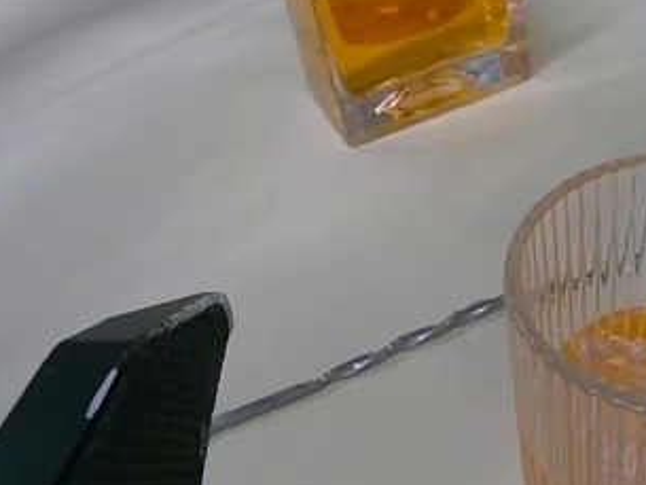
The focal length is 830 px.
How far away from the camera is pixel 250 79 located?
16.02 inches

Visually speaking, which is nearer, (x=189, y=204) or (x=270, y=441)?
(x=270, y=441)

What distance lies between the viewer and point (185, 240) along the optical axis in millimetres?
328

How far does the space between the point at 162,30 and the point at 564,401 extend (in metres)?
0.37

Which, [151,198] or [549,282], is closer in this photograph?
[549,282]

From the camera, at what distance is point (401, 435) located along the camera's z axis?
9.57 inches

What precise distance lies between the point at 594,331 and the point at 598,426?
0.156 ft

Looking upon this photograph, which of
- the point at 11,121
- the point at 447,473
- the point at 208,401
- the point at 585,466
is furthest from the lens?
the point at 11,121

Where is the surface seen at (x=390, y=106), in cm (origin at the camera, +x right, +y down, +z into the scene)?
(2.8, -5.6, 34.6)

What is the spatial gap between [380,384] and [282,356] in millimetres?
35

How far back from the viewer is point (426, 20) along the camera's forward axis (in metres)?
0.33

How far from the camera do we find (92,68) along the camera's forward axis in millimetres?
440

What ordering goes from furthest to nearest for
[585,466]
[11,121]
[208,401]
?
[11,121], [585,466], [208,401]

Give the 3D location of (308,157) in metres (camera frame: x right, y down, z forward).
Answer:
(-0.006, -0.036, 0.354)

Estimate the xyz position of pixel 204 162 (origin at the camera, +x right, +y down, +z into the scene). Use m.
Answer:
(-0.050, -0.034, 0.364)

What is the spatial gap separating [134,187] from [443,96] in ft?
0.44

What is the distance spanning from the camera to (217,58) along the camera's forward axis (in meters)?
0.42

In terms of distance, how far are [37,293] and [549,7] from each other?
0.27 m

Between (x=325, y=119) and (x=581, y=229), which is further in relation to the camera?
(x=325, y=119)

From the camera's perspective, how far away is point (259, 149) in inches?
14.34

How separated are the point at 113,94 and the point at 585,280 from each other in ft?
0.98

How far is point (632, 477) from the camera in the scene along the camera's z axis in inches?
5.61

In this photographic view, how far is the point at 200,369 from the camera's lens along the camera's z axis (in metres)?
0.09
